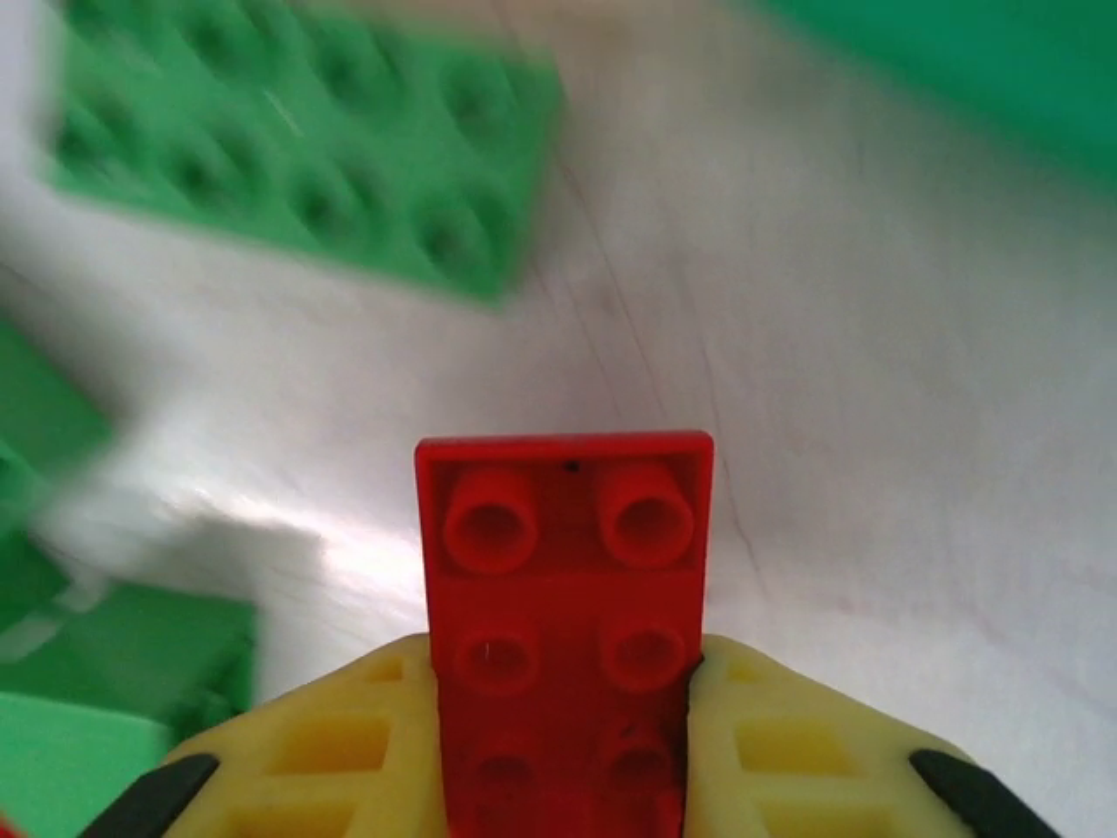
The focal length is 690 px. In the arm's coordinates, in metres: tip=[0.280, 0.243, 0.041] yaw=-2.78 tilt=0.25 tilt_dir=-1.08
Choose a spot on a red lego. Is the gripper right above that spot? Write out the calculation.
Red lego: at (564, 594)
Going straight down, the gripper lands at: (561, 680)
Offset right in the image ≈ 0.001 m
Offset up in the image ≈ 0.019 m
Image right, in the arm's axes = (cos(yaw), sin(yaw)) = (cos(-2.78), sin(-2.78)) = (-0.935, -0.354)
Image up, in the arm's axes = (-sin(yaw), cos(yaw)) = (0.354, -0.935)
Move = offset right × image right + offset up × image up = 0.001 × (-0.935, -0.354) + 0.019 × (0.354, -0.935) = (0.006, -0.018) m
Goal = tip + move = (0.280, 0.243) + (0.006, -0.018) = (0.286, 0.225) m
Distance to move = √(0.006² + (-0.018)²) = 0.019 m
Lined up (within 0.02 m)? 0.019 < 0.02, so yes
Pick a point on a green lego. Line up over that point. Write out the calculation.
Green lego: at (315, 149)
Going straight down, the gripper lands at: (561, 680)
Offset right in the image ≈ -0.031 m
Offset up in the image ≈ 0.071 m
Image right, in the arm's axes = (cos(yaw), sin(yaw)) = (cos(-2.78), sin(-2.78)) = (-0.935, -0.354)
Image up, in the arm's axes = (-sin(yaw), cos(yaw)) = (0.354, -0.935)
Move = offset right × image right + offset up × image up = -0.031 × (-0.935, -0.354) + 0.071 × (0.354, -0.935) = (0.054, -0.055) m
Goal = tip + move = (0.280, 0.243) + (0.054, -0.055) = (0.334, 0.188) m
Distance to move = √(0.054² + (-0.055)²) = 0.077 m
Already lined up (within 0.02 m)? 0.077 ≥ 0.02, so no
